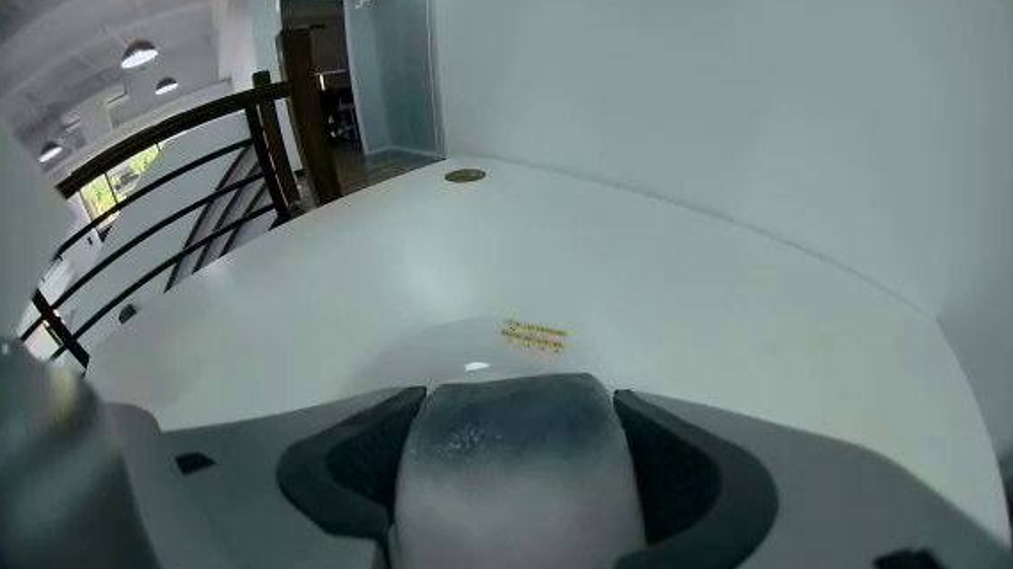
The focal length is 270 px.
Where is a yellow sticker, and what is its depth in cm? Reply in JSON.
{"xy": [546, 338], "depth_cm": 16.4}
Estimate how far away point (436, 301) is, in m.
0.191
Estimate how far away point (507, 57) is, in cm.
36.8
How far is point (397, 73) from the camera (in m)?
3.608
